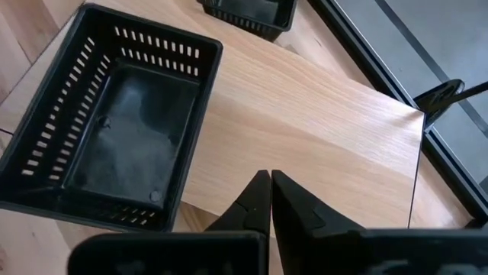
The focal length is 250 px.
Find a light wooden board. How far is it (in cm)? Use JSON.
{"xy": [320, 121], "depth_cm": 27.7}
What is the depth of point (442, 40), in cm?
167.9
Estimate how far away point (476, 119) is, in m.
1.510
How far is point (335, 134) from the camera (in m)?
0.278
